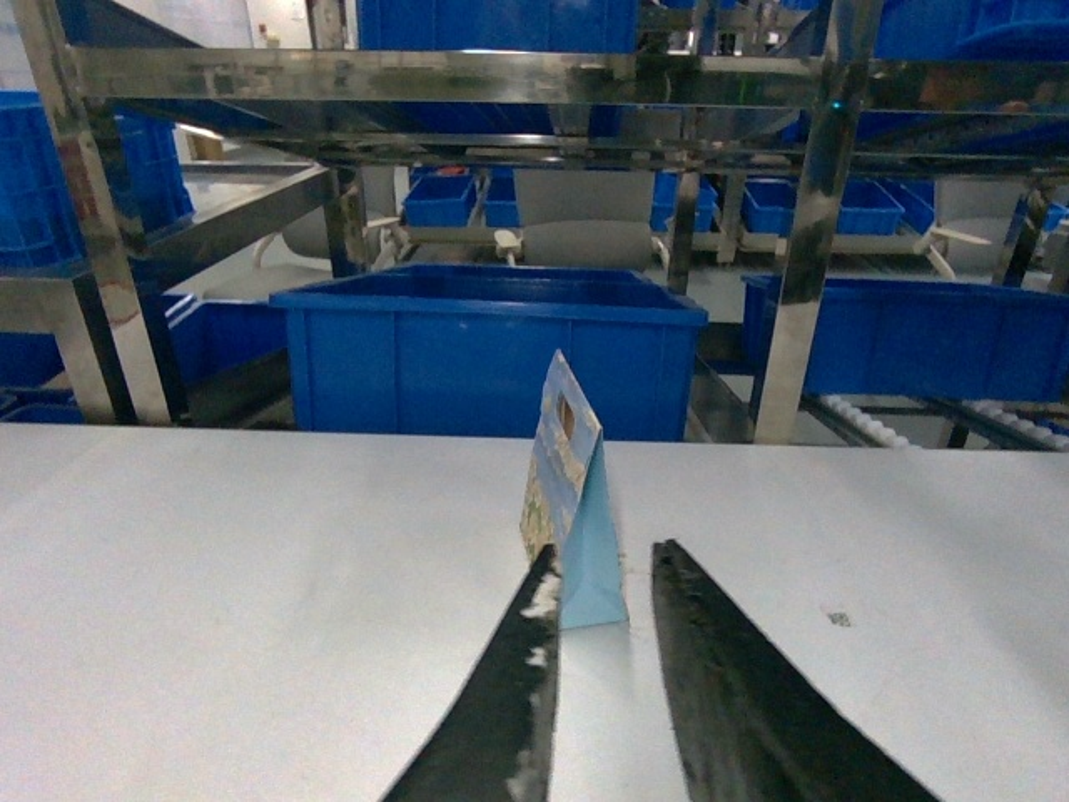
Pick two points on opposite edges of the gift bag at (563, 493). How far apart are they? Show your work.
Real size ≈ 17.4 cm
Opposite edges: (547, 376), (582, 625)
Size in the image = √((582 − 547)² + (625 − 376)²) = 251 px
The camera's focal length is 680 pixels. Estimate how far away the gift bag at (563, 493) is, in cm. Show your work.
Distance from the camera = focal length × real size / size in the image = 680 × 17.4 / 251 = 47.1 cm
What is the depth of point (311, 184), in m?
1.134
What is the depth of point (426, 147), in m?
0.953
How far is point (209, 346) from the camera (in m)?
1.498
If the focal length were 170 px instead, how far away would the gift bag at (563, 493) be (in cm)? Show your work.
Distance from the camera = focal length × real size / size in the image = 170 × 17.4 / 251 = 11.8 cm
